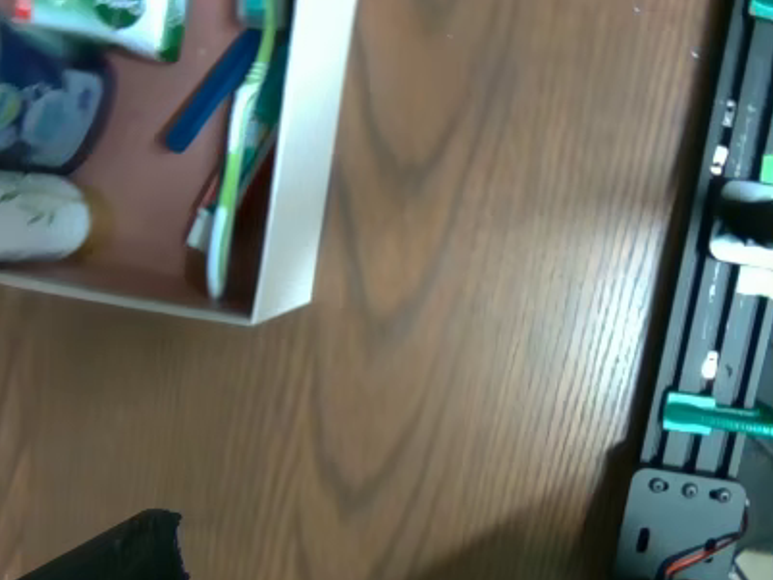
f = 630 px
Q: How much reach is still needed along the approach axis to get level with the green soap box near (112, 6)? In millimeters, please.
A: Still 310 mm.
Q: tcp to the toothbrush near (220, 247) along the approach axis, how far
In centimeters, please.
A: That'd be 26.5 cm.
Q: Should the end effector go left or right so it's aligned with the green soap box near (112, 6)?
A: Left.
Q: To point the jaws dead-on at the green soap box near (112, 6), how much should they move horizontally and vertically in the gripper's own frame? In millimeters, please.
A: The gripper should go 196 mm to the left and 76 mm up.
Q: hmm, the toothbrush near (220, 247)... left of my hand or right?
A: The toothbrush near (220, 247)? left.
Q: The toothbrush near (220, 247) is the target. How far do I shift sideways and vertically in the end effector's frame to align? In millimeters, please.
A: The alignment correction needed for the toothbrush near (220, 247) in the gripper frame is 141 mm to the left and 48 mm down.
